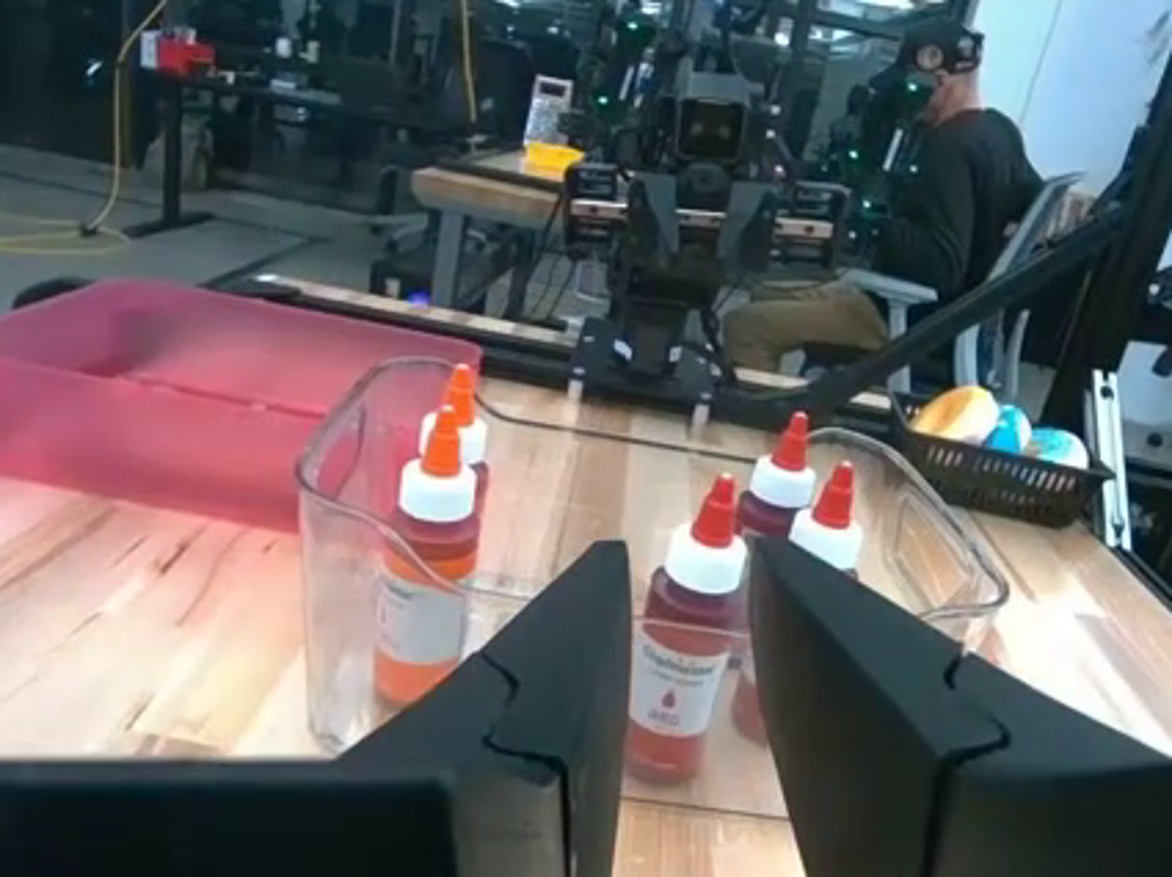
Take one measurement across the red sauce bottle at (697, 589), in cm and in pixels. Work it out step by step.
Real span ≈ 12.2 cm
Edges: (647, 779), (728, 475)
Span in the image = √((728 − 647)² + (779 − 475)²) = 315 px
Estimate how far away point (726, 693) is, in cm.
36.0
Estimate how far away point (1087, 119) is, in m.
3.549
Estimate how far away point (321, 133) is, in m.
4.744
